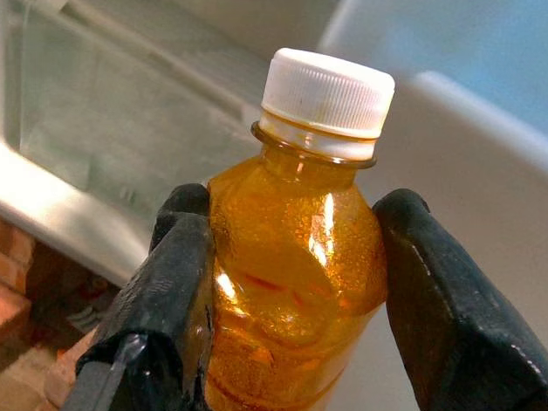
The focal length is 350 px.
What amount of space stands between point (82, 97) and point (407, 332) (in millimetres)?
487

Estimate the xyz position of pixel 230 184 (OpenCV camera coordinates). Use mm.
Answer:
(-11, -5, 88)

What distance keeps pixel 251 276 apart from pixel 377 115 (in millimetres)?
45

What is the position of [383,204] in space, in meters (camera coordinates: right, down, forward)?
(0.029, 0.000, 0.093)

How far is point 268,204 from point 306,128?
19 mm

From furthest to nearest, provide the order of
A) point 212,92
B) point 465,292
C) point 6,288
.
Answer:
1. point 6,288
2. point 212,92
3. point 465,292

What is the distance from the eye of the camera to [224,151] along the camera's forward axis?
428mm

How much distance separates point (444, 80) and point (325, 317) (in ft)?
0.302

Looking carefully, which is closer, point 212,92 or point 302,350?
point 302,350

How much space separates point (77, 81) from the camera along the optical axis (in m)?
0.436

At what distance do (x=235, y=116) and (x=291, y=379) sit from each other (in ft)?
1.144

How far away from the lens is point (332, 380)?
0.311ft

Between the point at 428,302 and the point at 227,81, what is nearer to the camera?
the point at 428,302

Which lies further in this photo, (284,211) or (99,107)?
(99,107)

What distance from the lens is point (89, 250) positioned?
17.60 inches

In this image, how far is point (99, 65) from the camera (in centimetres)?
41.6

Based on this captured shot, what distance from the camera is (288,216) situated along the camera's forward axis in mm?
79

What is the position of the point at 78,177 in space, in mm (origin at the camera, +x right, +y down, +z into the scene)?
(-281, -41, 505)

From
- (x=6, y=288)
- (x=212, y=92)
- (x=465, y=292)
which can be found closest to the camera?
(x=465, y=292)

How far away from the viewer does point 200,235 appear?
0.077 m

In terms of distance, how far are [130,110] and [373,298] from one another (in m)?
0.431

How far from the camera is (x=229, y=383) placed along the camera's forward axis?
89 millimetres

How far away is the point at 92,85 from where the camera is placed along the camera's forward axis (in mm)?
432
